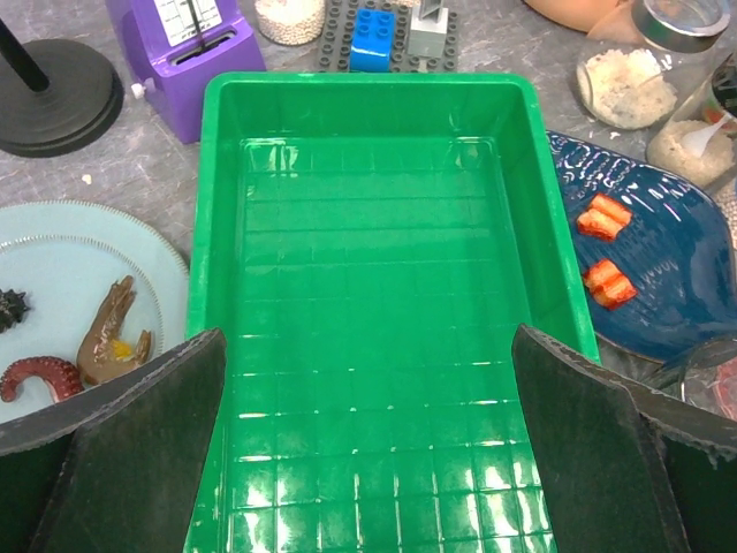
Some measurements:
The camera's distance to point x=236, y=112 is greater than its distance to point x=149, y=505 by 286 millimetres.
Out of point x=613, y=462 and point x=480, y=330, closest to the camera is point x=613, y=462.
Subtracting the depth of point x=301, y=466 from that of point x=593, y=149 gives 79 millimetres.
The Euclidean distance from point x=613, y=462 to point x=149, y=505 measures 88 millimetres.
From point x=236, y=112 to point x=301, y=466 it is 263 millimetres.
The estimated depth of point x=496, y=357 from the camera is 354 millimetres.
